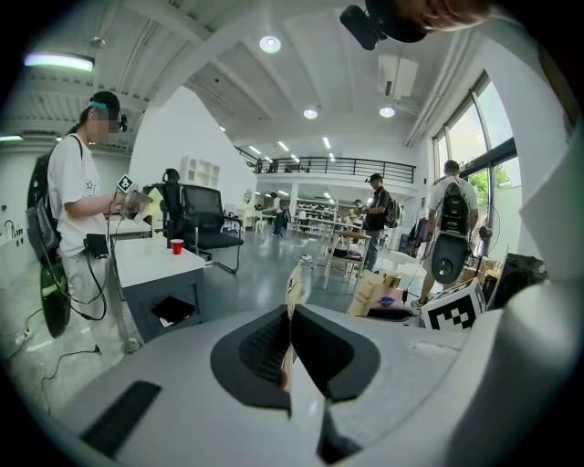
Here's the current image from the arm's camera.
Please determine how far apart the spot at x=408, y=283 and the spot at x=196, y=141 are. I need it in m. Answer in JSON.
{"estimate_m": 5.28}

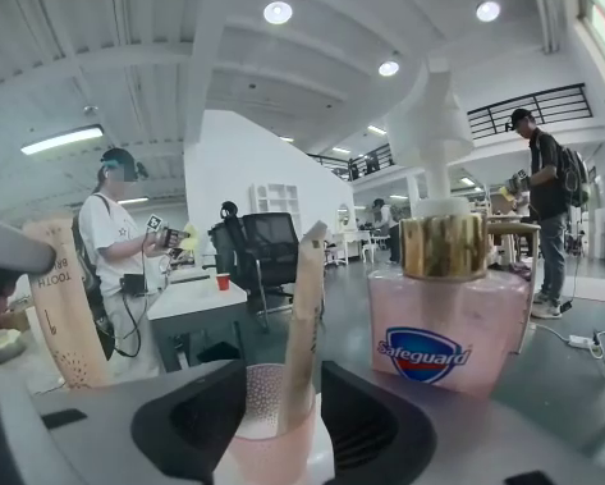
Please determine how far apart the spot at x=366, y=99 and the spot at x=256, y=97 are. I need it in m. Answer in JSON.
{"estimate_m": 3.58}

